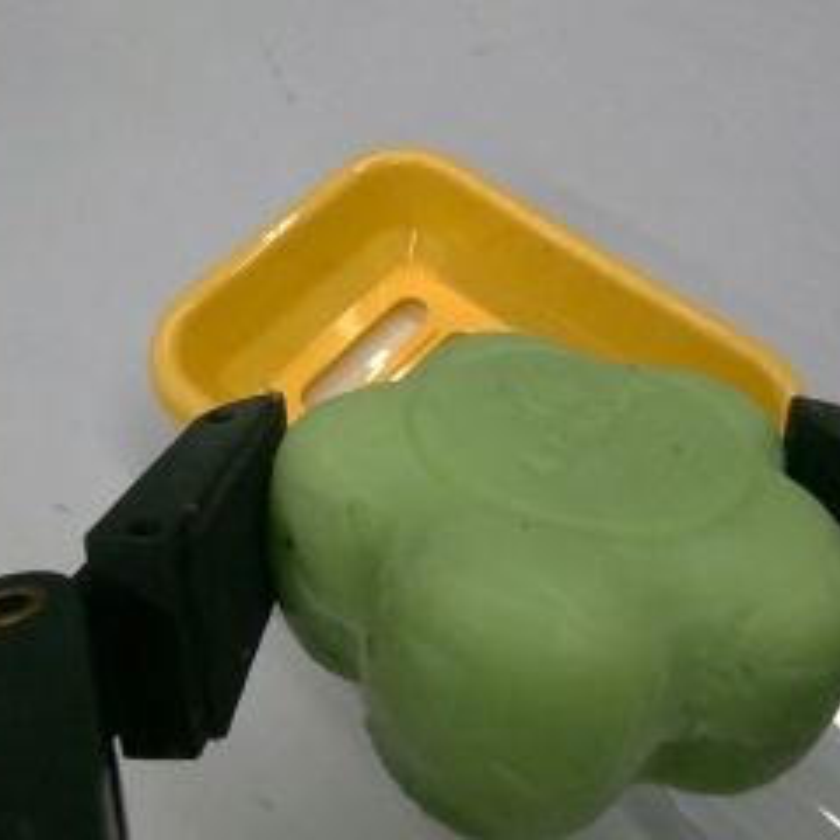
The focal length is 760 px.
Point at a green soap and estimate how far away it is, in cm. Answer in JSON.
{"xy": [575, 582], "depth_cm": 6.3}
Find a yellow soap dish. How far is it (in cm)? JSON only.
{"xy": [411, 260], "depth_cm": 20.7}
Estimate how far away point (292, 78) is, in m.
0.263
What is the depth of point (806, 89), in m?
0.258
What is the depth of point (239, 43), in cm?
27.2
